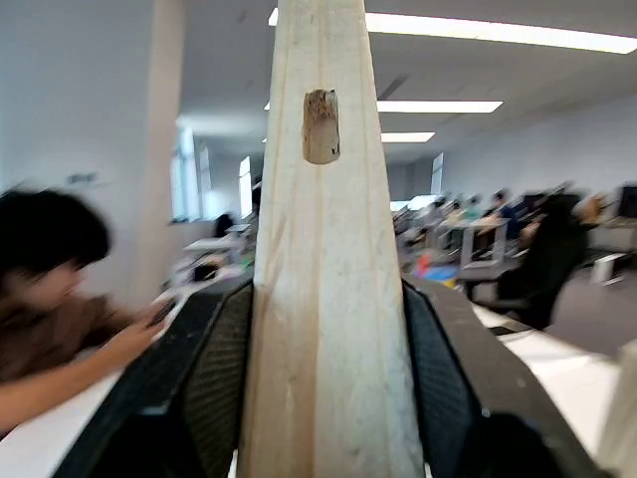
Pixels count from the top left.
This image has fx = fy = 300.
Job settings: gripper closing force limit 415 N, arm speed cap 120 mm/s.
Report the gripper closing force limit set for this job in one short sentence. The gripper closing force limit is 415 N.
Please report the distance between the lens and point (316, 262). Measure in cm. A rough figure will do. approx. 8 centimetres
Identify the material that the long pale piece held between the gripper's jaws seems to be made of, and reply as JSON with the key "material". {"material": "wood"}
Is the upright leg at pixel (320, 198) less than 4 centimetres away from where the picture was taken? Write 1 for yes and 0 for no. 0
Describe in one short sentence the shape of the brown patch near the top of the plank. The brown patch is an upright, elongated shape with a rounded bottom end.
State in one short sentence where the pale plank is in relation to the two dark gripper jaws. The pale plank is between the two dark gripper jaws.
